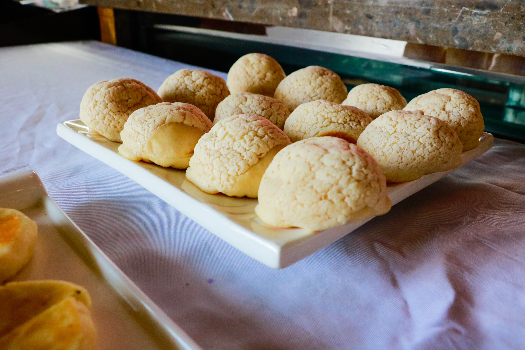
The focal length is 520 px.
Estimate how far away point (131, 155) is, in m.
0.482
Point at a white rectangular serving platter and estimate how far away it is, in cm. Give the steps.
Location: (227, 208)
Edges: (56, 132), (485, 151)
Size in the image = √((485 − 56)² + (151 − 132)²) = 429 px
Real size ≈ 33.0 cm
Depth = focal length × real size ÷ size in the image = 520 × 33.0 ÷ 429 = 40.0 cm
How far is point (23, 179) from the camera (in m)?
0.434
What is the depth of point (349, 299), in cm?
36.6
